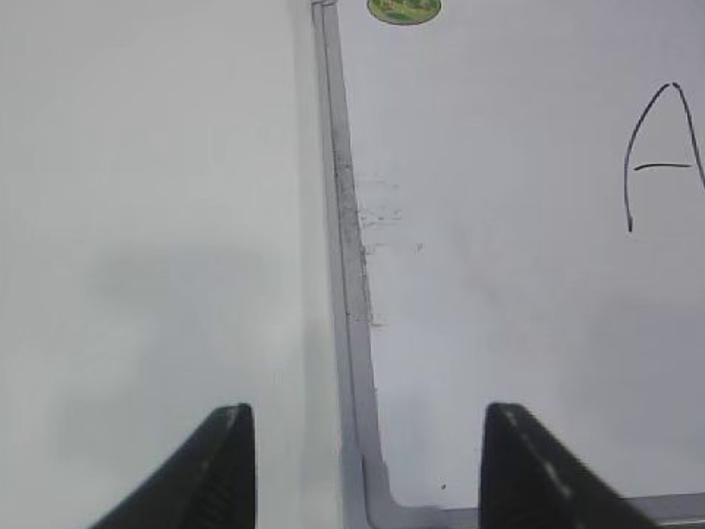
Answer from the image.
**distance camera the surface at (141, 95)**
48.5 cm.

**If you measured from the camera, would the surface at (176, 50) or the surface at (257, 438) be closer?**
The surface at (257, 438).

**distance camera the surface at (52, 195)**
42.8 cm.

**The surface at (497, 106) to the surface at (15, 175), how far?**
30.1 cm.

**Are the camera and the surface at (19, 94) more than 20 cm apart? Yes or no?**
Yes.

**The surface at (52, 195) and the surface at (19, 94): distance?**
10.3 cm.

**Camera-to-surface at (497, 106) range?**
46.4 cm.

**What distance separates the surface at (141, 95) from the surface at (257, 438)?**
26.6 cm.

